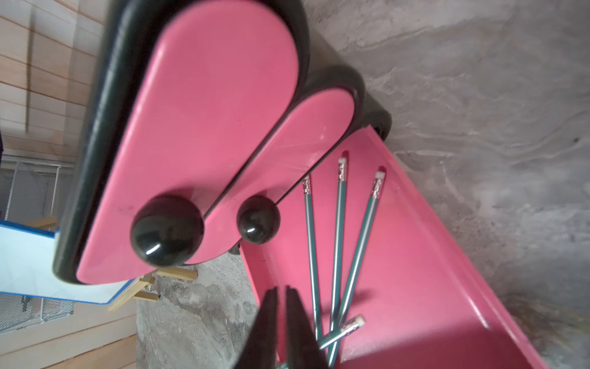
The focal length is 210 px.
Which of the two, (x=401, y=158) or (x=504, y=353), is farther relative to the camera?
(x=401, y=158)

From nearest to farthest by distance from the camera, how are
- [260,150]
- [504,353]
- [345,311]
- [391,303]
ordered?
[260,150], [504,353], [391,303], [345,311]

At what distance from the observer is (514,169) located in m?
0.132

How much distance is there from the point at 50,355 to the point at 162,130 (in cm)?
77.5

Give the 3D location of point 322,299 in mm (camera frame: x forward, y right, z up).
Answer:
(199, 38, -106)

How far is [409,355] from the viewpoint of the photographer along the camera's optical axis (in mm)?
150

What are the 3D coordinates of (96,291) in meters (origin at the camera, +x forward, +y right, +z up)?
(0.398, -0.362, -0.198)

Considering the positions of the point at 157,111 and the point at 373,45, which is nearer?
the point at 157,111

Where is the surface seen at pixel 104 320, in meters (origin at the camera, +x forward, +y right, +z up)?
(0.570, -0.496, -0.359)

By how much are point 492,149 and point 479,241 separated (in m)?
0.059

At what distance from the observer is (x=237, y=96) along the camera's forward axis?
6.7 cm

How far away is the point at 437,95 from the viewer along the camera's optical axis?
0.530 feet

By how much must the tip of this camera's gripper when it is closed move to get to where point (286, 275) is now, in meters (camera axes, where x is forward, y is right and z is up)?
(0.131, 0.003, -0.045)

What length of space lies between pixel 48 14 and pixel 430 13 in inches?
17.46

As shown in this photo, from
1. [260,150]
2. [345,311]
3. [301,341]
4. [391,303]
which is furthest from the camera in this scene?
[345,311]

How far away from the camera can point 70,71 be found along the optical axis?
0.344 m

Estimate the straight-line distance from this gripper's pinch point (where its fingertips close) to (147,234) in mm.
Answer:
65

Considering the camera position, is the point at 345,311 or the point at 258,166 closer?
the point at 258,166

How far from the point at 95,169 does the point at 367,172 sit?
17.1 cm

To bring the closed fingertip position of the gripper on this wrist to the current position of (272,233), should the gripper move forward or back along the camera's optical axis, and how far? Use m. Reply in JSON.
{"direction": "forward", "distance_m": 0.046}

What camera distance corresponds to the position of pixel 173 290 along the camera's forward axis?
1.422ft

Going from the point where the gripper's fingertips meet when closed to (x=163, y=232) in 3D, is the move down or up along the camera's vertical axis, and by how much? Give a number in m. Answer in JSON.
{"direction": "up", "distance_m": 0.031}

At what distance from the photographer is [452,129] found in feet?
0.506

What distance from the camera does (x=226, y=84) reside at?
0.063 m

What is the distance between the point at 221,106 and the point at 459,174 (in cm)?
17.0

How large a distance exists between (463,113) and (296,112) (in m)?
0.144

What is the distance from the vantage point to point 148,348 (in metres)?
0.487
